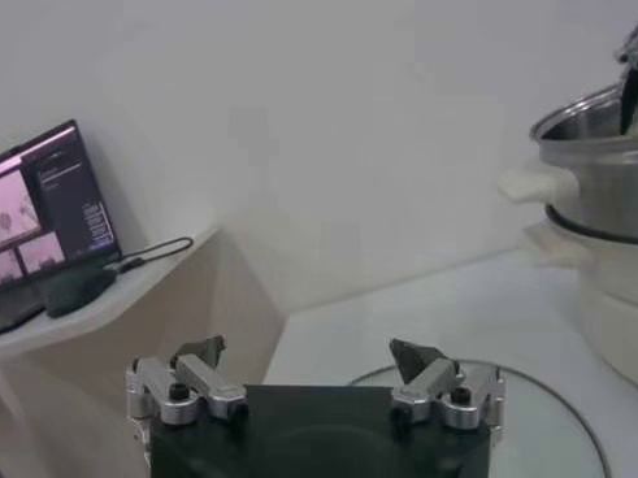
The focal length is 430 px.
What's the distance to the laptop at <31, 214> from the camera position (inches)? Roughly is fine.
29 inches

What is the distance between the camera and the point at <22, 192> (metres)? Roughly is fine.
0.74 metres

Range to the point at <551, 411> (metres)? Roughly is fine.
0.38 metres

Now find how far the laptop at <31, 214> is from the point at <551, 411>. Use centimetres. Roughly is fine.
84 centimetres

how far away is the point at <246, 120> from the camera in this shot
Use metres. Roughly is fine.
0.68 metres

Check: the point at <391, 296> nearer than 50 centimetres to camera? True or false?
False

